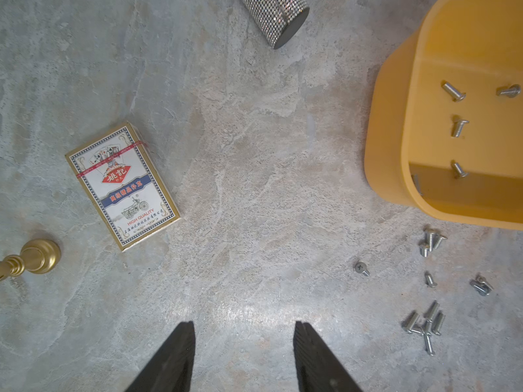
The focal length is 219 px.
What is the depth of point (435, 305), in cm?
24.1
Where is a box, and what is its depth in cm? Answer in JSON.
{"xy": [385, 136], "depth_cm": 18.2}
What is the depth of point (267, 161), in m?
0.212
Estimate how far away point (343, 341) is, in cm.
23.6
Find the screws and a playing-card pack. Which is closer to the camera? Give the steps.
Screws: at (426, 322), depth ≈ 24.5 cm
Playing-card pack: at (122, 184), depth ≈ 18.2 cm
Compare the depths: 18.2 < 24.5
Answer: playing-card pack
